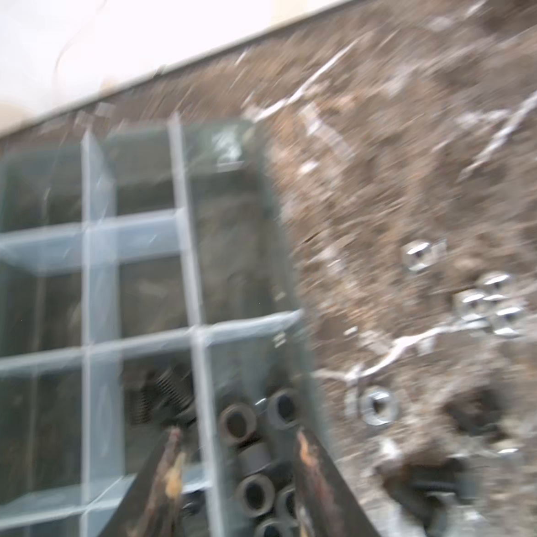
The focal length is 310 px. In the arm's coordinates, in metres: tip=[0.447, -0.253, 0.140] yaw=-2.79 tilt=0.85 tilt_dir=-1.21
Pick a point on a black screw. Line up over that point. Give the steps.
Black screw: at (447, 478)
Spot straight below the gripper: (240, 422)
Error right in the picture ~ 0.128 m
Error up in the picture ~ -0.030 m
Picture right, in the arm's axes = (cos(yaw), sin(yaw)) = (cos(-2.79), sin(-2.79)) = (-0.939, -0.344)
Picture up, in the arm's axes = (-sin(yaw), cos(yaw)) = (0.344, -0.939)
Move = error right * picture right + error up * picture up = 0.128 * (-0.939, -0.344) + (-0.030) * (0.344, -0.939) = (-0.131, -0.016) m
Target = tip + move = (0.447, -0.253) + (-0.131, -0.016) = (0.316, -0.269) m
Distance to move = sqrt((-0.131)**2 + (-0.016)**2) = 0.132 m
Lined up before moving (within 0.02 m)? 0.132 >= 0.02, so no
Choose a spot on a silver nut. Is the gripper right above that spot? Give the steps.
Silver nut: at (419, 254)
Spot straight below the gripper: (240, 422)
Error right in the picture ~ 0.147 m
Error up in the picture ~ 0.116 m
Picture right, in the arm's axes = (cos(yaw), sin(yaw)) = (cos(-2.79), sin(-2.79)) = (-0.939, -0.344)
Picture up, in the arm's axes = (-sin(yaw), cos(yaw)) = (0.344, -0.939)
Move = error right * picture right + error up * picture up = 0.147 * (-0.939, -0.344) + 0.116 * (0.344, -0.939) = (-0.098, -0.159) m
Target = tip + move = (0.447, -0.253) + (-0.098, -0.159) = (0.349, -0.412) m
Distance to move = sqrt((-0.098)**2 + (-0.159)**2) = 0.187 m
Lined up (within 0.02 m)? 0.187 >= 0.02, so no
